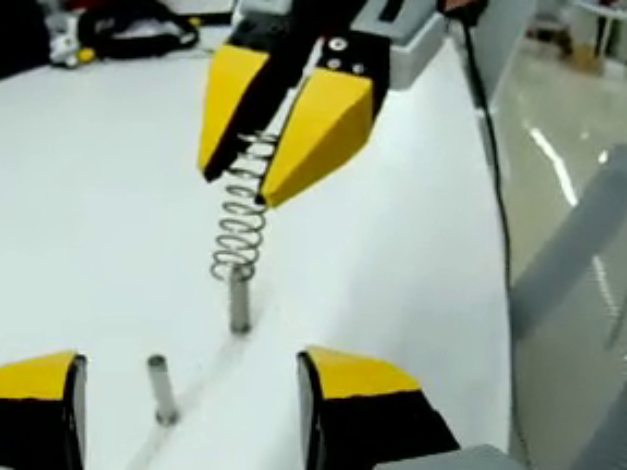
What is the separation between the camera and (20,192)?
0.497 m

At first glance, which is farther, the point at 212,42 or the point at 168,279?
the point at 212,42

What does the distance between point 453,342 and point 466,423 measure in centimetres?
7.6

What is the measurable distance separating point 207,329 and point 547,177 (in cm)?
233.1

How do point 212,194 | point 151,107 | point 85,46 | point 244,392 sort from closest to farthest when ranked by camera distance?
1. point 244,392
2. point 212,194
3. point 151,107
4. point 85,46

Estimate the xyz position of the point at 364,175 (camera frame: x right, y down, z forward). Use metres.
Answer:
(0.066, -0.073, 0.584)

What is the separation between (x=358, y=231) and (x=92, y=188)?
0.325 metres

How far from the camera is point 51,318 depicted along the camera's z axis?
33.2 centimetres

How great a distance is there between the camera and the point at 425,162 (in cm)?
61.9

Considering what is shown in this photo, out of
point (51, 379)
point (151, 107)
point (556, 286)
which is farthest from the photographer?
point (151, 107)

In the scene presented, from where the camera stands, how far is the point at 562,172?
7.423ft

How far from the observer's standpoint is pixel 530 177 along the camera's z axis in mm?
2212

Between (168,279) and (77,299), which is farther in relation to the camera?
(168,279)

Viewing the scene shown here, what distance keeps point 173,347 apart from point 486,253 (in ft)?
1.003

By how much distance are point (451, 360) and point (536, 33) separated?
5336 mm

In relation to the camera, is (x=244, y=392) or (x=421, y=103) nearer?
(x=244, y=392)

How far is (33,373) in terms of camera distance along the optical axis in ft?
0.286

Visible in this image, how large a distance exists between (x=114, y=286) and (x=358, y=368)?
1.078 feet

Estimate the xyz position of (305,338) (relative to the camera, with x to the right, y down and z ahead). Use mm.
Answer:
(-3, 79, 348)

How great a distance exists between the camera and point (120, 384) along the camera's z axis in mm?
292

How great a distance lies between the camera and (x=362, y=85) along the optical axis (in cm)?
14.0

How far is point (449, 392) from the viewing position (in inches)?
12.11

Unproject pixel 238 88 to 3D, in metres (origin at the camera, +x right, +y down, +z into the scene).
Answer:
(-0.024, -0.049, 0.146)
